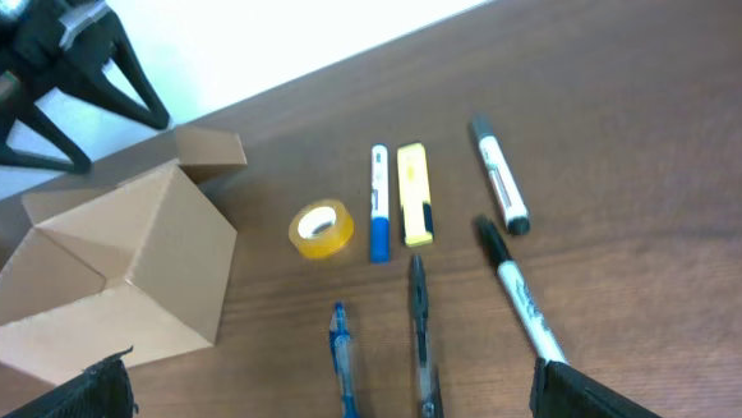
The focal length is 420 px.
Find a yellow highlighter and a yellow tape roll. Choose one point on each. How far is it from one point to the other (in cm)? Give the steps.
Yellow highlighter: pixel (411, 165), depth ≈ 37.3 cm
Yellow tape roll: pixel (321, 229), depth ≈ 38.1 cm
Offset across the image ≈ 10.0 cm
Depth offset = 38.1 - 37.3 = 0.8 cm
Straight-line distance = sqrt(offset across the image^2 + depth offset^2) = sqrt(10.0^2 + 0.8^2) = 10.0 cm
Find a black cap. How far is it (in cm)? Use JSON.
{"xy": [491, 240], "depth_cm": 29.6}
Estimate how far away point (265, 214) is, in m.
0.445
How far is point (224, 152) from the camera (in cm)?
46.8
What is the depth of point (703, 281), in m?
0.231
